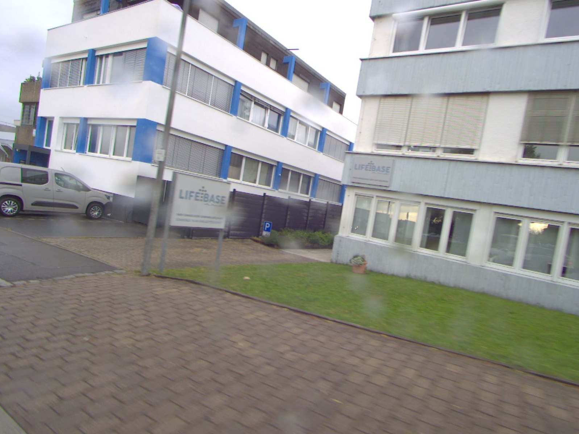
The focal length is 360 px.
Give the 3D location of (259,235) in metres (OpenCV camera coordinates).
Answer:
(-1.31, 0.80, 15.77)

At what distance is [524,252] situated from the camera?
9.90m

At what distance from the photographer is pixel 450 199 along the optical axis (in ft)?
36.7

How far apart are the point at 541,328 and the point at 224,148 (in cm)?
1576

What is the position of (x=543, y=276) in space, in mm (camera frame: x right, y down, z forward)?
(7121, 1615, 9594)

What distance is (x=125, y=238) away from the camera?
36.2 feet

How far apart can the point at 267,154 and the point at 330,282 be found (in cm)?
1388

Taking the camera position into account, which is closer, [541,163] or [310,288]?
[310,288]

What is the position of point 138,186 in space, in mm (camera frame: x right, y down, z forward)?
(-6166, -1180, 15025)

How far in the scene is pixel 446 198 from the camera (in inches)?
444

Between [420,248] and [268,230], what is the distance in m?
6.32

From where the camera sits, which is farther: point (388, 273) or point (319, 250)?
point (319, 250)

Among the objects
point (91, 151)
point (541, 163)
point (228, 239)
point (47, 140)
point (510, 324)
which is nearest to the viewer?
point (510, 324)

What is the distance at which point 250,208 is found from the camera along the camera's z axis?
15.4m

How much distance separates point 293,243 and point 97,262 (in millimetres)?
9152

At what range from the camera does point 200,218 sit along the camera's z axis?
7641 mm

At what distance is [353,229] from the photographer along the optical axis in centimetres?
1343

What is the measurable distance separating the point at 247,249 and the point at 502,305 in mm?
8267

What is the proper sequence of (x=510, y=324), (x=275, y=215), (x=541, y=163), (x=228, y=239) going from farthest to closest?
(x=275, y=215)
(x=228, y=239)
(x=541, y=163)
(x=510, y=324)

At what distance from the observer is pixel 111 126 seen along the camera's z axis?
17.0 meters

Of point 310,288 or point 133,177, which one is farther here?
point 133,177

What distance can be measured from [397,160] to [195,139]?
987 cm

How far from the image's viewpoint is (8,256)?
7.11 metres
